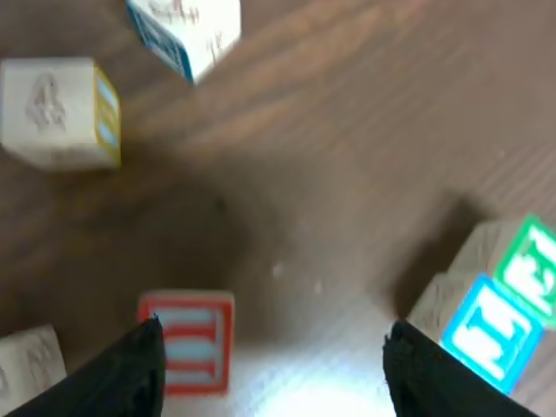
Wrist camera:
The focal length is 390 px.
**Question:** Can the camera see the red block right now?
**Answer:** Yes.

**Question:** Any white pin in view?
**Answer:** No.

